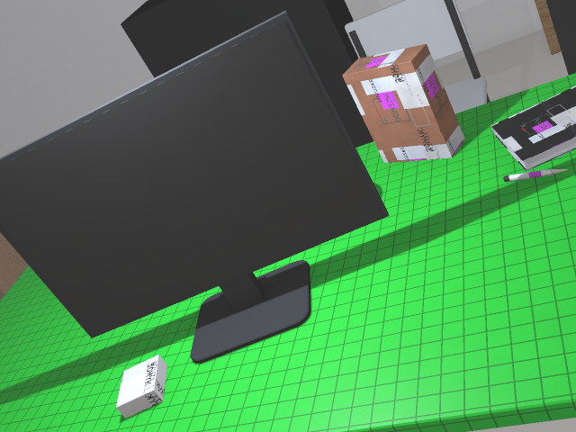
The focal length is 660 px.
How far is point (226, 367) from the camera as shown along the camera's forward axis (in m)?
1.034

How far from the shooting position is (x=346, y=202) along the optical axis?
1005 millimetres

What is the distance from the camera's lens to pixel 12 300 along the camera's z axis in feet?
5.535

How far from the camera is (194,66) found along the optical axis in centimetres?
90.0

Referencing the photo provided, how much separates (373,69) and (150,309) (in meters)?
0.575

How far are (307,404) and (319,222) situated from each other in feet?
0.923

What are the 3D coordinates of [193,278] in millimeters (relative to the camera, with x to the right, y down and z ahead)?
(-156, 103, 1085)

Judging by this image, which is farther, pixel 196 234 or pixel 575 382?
pixel 196 234

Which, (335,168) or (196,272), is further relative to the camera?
(196,272)

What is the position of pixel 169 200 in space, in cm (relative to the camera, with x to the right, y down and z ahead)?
(-18.1, -2.4, 100.9)

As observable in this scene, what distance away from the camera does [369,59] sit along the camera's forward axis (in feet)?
4.038

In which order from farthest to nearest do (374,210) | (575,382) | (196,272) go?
(196,272), (374,210), (575,382)

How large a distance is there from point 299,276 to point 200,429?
307 mm

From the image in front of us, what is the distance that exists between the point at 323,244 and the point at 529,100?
1.587 feet

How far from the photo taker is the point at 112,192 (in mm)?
1003

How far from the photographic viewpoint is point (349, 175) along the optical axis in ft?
3.222

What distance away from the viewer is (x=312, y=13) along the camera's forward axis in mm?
2593
